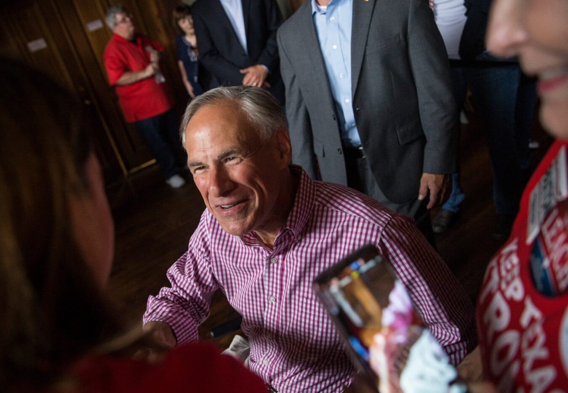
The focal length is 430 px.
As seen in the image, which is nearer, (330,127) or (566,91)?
(566,91)

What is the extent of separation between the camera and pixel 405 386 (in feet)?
1.83

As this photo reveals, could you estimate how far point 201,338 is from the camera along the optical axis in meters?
2.30

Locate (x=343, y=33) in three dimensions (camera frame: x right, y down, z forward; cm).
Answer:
(23, -62, 162)

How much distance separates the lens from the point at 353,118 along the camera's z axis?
1.73 m

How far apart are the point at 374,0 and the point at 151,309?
1.27 metres

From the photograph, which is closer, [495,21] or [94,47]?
[495,21]

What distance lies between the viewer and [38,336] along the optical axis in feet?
1.51

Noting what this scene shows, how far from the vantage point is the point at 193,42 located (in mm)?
3809

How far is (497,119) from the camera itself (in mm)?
2084

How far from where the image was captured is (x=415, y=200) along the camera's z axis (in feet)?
5.87

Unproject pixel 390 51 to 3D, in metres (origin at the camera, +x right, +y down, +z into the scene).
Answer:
(0.38, -0.52, 1.52)

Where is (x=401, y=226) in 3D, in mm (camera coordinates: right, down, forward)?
(300, 76, 1097)

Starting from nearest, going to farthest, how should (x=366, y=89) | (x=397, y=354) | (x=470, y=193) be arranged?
(x=397, y=354) < (x=366, y=89) < (x=470, y=193)

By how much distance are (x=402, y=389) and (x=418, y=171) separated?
1.28 meters

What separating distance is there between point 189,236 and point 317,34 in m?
2.21

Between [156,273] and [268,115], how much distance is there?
2.17 m

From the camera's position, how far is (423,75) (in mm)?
1529

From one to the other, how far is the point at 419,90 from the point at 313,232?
30.1 inches

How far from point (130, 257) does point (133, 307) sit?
71cm

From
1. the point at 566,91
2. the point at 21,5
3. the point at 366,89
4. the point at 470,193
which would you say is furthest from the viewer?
the point at 21,5

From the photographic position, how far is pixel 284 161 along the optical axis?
127 centimetres

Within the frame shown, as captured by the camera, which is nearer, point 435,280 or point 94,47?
point 435,280
